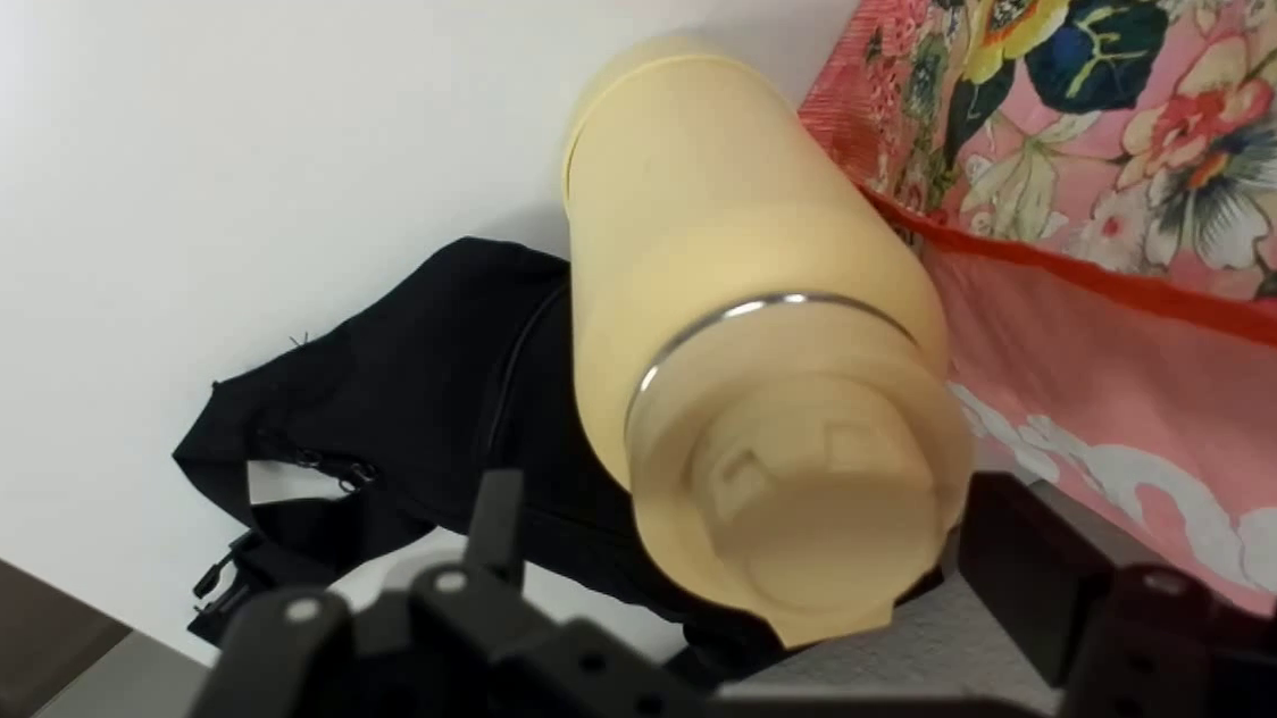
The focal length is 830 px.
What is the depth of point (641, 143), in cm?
24.0
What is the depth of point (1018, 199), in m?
0.223
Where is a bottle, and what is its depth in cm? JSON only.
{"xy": [773, 416], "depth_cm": 14.6}
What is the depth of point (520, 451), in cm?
34.3
